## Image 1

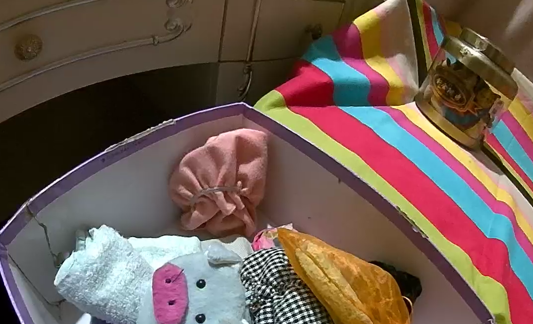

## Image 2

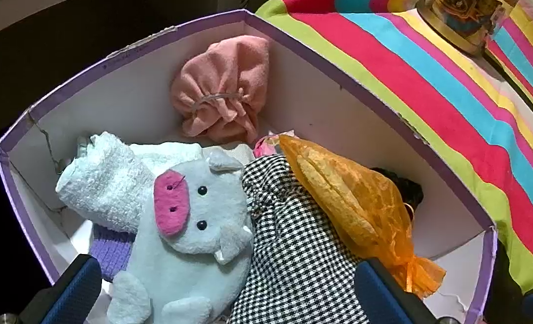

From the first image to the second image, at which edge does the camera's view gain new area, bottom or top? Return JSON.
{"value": "bottom"}
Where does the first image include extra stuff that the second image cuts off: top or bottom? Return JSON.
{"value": "top"}
